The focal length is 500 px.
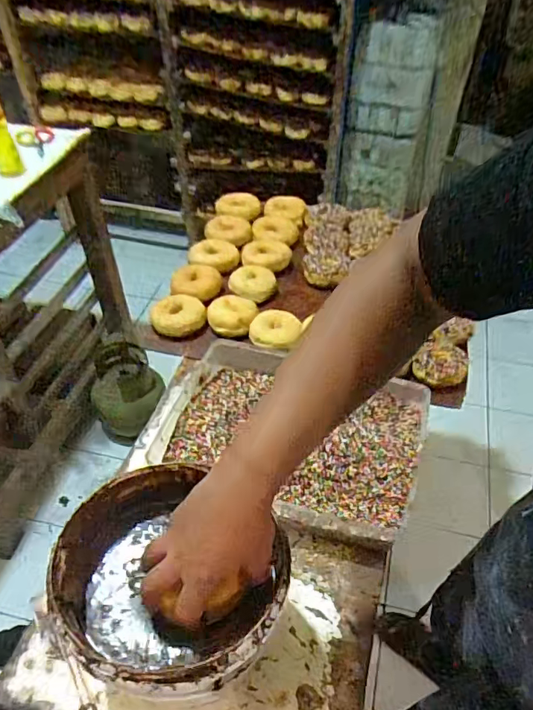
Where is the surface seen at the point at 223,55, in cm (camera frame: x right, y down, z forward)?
(-17.0, -108.1, 230.5)

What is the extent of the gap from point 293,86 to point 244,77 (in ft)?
0.656

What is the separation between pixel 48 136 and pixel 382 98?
127.9 centimetres

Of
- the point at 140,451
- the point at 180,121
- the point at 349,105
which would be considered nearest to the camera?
the point at 140,451

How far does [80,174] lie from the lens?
5.520ft

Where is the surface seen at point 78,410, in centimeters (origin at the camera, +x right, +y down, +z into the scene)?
(-66.4, 22.8, 175.8)

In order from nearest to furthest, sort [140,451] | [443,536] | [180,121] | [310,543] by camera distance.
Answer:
[310,543]
[140,451]
[443,536]
[180,121]

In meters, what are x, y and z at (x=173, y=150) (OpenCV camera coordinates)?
(-0.418, -0.832, 2.531)

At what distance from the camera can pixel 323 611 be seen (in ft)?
1.789

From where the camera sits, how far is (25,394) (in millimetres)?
1639

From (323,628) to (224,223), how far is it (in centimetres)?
91.8

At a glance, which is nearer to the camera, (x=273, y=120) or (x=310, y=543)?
(x=310, y=543)

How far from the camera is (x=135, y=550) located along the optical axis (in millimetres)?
479

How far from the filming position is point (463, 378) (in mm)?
850

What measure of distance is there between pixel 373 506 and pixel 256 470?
1.068 feet

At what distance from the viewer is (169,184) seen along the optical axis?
9.165ft

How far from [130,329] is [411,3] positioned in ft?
5.534

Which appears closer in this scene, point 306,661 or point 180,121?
point 306,661

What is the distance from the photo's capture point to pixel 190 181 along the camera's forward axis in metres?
2.649

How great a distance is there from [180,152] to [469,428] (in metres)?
1.754

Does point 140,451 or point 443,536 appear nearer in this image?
point 140,451

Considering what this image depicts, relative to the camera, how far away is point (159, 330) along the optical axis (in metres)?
0.948

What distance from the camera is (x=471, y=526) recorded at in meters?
1.558
